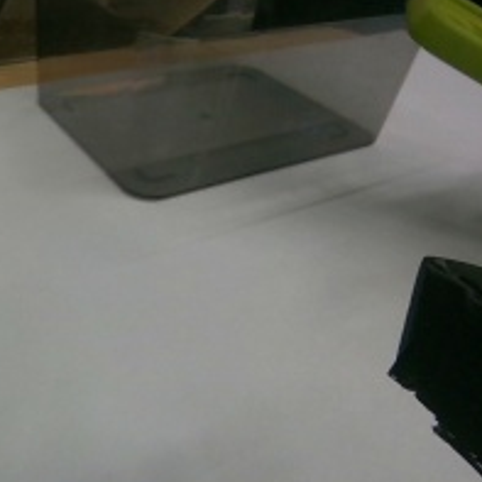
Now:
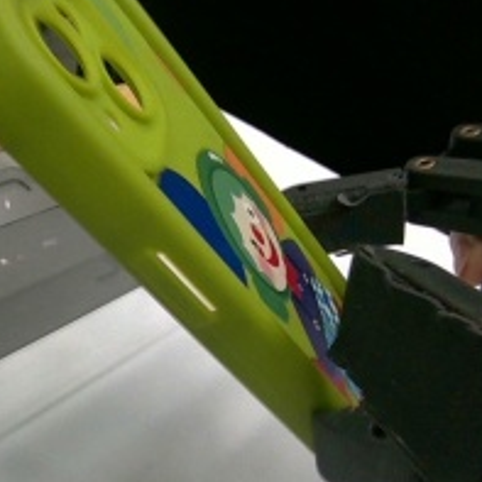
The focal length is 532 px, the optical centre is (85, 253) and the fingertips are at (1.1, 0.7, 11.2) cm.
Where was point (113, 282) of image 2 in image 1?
[346, 139]
